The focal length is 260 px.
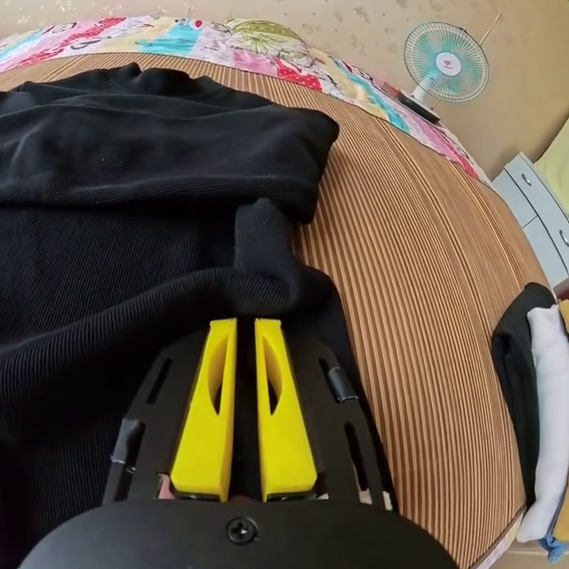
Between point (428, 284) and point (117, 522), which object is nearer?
point (117, 522)

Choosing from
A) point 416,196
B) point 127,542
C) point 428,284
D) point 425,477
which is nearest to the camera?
point 127,542

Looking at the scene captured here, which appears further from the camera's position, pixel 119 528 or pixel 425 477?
pixel 425 477

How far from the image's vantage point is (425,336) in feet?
0.77

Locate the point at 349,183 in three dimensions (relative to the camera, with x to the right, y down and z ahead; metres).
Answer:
(0.084, -0.129, 0.322)

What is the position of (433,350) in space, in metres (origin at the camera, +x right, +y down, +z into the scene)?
(0.149, 0.058, 0.231)

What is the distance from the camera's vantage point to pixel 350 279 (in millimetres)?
230

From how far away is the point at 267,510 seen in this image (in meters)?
0.04

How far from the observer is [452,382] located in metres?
0.22

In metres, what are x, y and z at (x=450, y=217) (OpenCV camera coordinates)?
(0.307, -0.132, 0.432)

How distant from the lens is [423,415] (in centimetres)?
18.8

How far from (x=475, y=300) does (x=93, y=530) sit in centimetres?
43.7

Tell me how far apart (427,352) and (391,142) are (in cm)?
48.1

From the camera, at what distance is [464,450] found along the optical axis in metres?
0.19

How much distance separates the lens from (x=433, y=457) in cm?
17.1

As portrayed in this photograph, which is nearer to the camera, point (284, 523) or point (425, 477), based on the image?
point (284, 523)

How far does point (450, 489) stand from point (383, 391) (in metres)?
0.12

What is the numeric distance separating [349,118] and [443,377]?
0.51 m

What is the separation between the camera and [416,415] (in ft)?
0.61

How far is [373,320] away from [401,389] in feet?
0.20

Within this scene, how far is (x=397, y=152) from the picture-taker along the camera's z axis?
0.49 metres

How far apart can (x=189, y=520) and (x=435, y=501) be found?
0.754ft

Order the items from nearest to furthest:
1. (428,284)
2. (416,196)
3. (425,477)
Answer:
(425,477) < (428,284) < (416,196)
